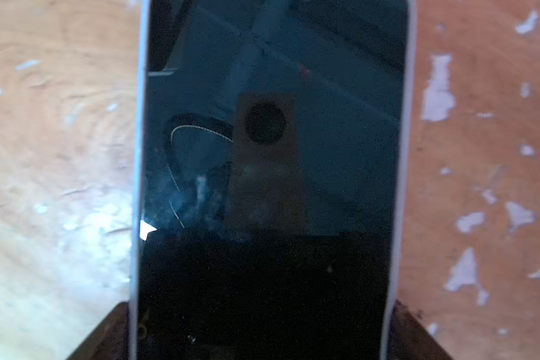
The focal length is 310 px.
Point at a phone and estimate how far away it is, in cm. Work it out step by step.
Pixel: (279, 39)
Edges: (135, 187), (404, 198)
Size in the image = sqrt((404 - 135)^2 + (198 - 187)^2) = 269 px
True size ≈ 7.5 cm
Distance = focal length * true size / size in the image = 310 * 7.5 / 269 = 8.6 cm
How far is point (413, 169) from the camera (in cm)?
9.8
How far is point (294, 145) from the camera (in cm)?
8.8
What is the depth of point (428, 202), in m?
0.098
